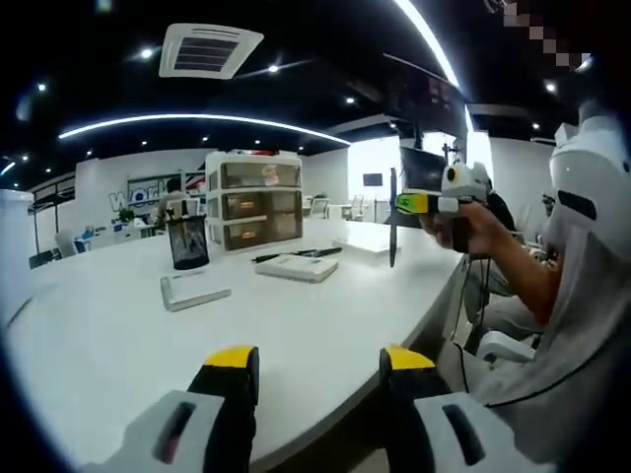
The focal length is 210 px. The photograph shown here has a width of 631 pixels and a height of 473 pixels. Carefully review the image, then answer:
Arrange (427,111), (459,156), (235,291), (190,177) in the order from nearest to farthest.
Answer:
(235,291) → (427,111) → (459,156) → (190,177)

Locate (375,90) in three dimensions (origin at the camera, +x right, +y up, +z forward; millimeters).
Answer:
(989, 2838, 2830)

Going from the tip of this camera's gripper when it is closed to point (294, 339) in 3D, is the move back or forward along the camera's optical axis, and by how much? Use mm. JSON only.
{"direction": "forward", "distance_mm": 40}

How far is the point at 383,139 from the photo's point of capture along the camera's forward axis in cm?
457.5

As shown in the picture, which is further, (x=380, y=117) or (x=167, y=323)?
(x=380, y=117)

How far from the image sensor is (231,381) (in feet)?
0.22

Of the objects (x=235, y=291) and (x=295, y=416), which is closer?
(x=295, y=416)

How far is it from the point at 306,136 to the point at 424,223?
18.482 feet

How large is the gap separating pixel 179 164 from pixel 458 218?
19.421ft

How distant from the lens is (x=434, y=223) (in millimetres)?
311

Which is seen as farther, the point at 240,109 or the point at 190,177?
the point at 190,177

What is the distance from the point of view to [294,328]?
0.18 meters

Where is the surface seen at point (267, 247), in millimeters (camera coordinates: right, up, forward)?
(-128, 2, 499)

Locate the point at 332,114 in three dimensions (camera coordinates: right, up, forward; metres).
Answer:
(0.280, 2.918, 3.857)

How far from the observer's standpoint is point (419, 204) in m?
0.26

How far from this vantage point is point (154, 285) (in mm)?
259

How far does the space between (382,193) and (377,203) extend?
0.28 meters

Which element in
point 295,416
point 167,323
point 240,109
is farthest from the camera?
point 240,109

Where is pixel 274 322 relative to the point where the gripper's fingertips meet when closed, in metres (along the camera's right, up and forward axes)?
(-0.041, -0.021, 0.066)

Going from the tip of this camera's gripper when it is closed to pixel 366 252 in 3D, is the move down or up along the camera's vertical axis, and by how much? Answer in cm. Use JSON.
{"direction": "up", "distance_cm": 4.2}

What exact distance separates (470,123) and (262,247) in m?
4.94

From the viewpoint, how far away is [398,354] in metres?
0.09

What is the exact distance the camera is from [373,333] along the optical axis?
0.553 ft

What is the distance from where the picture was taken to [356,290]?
258mm

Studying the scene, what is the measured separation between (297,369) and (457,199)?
301 millimetres

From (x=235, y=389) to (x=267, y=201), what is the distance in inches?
18.56

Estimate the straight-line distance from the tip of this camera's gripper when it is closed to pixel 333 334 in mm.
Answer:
54
